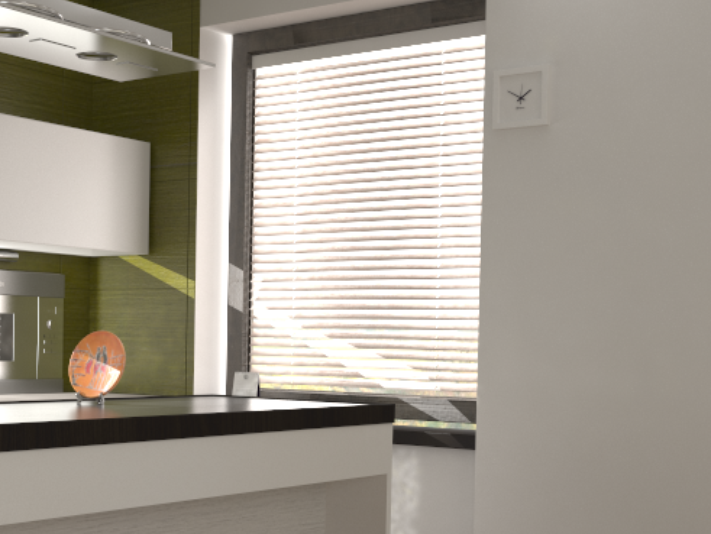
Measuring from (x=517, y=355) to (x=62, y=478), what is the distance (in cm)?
181

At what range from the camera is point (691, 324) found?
3695mm

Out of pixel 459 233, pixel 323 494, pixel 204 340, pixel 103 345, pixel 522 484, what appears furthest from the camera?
pixel 204 340

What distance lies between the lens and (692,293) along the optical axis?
12.1 feet

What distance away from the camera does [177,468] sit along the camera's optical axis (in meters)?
2.82

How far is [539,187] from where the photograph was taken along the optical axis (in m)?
3.98

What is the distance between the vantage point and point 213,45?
4.96m

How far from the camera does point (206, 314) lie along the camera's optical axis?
4.89 m

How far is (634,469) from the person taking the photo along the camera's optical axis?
148 inches

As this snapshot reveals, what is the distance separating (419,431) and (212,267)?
3.85 feet

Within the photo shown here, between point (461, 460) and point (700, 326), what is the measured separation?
0.92 metres

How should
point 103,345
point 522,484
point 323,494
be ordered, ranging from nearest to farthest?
point 103,345, point 323,494, point 522,484

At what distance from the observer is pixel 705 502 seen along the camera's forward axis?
11.9 ft

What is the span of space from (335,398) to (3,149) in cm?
146

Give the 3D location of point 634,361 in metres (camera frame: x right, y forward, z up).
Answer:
(0.80, 3.78, -0.27)

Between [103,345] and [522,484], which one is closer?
[103,345]

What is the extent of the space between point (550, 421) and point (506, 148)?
85cm

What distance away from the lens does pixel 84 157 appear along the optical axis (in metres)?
4.67

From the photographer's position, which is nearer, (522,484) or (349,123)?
(522,484)

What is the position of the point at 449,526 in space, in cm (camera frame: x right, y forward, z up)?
(31, 419, -85)

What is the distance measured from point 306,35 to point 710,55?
1615 millimetres

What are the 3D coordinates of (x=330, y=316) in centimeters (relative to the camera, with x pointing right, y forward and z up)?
(-9, 473, -18)
